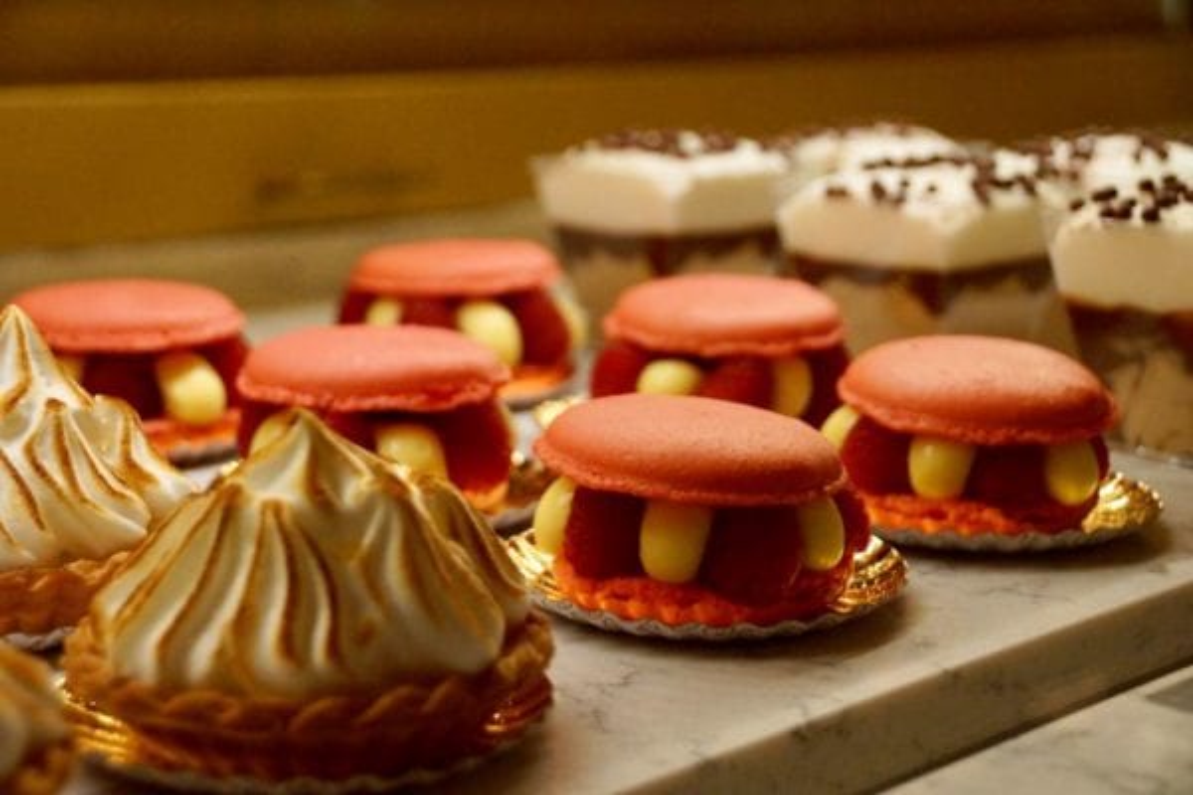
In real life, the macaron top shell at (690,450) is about 7 cm long.
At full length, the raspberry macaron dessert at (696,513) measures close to 7 cm.
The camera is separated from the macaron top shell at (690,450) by 61 cm.
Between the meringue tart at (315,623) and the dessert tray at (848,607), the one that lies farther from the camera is the dessert tray.
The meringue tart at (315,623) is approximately 9 cm in width.
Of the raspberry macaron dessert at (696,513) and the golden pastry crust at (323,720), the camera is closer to the golden pastry crust.
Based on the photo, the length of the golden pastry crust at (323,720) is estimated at 9 cm.
